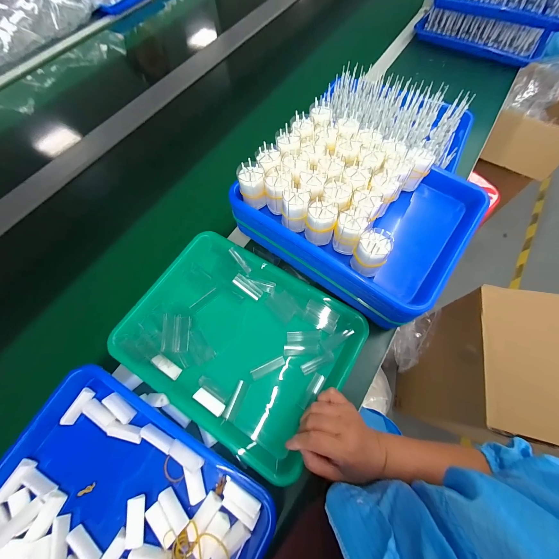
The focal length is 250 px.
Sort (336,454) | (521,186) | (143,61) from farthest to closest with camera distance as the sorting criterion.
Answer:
1. (143,61)
2. (521,186)
3. (336,454)

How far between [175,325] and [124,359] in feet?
0.269

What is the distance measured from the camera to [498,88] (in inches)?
24.56

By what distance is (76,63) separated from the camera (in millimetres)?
912

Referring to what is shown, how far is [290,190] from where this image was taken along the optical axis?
33.6 cm

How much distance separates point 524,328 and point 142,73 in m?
2.141

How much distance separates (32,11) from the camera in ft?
2.474

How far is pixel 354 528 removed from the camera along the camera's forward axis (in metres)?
0.208

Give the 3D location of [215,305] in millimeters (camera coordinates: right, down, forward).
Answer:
(-106, 43, 412)

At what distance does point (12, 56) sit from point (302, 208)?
113.7 centimetres

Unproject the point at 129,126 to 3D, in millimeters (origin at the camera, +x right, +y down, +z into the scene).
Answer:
(-407, -414, 673)

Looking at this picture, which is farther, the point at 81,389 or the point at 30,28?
the point at 30,28

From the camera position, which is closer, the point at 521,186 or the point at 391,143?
the point at 391,143

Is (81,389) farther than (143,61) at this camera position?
No

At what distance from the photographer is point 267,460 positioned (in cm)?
32.1

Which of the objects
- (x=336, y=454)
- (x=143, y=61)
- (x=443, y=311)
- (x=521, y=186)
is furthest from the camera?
(x=143, y=61)

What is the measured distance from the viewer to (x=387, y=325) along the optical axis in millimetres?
357

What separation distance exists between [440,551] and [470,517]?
0.029 m

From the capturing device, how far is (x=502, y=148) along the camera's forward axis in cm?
96.1

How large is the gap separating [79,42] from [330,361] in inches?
51.89

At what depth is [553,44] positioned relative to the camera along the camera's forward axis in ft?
3.280

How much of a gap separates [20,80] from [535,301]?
1.642m

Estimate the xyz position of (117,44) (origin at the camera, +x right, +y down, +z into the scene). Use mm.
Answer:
(-626, -910, 963)
